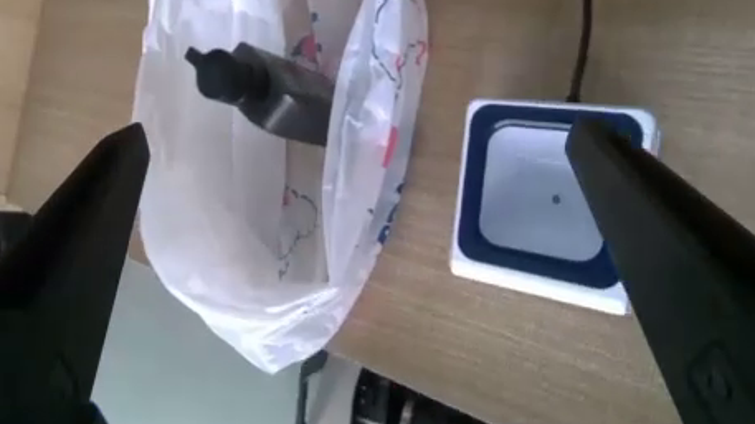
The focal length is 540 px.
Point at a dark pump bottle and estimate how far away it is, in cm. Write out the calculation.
Pixel: (253, 80)
Endpoints: (247, 117), (274, 55)
Apparent size = √((274 - 247)² + (117 - 55)²) = 68 px
Actual size ≈ 4.4 cm
Depth = focal length · actual size / apparent size = 540 · 4.4 / 68 = 34.9 cm
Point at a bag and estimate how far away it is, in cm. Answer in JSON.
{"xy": [293, 251], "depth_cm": 41.2}
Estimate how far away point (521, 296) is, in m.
0.327
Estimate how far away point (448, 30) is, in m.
0.377
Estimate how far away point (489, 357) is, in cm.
33.2
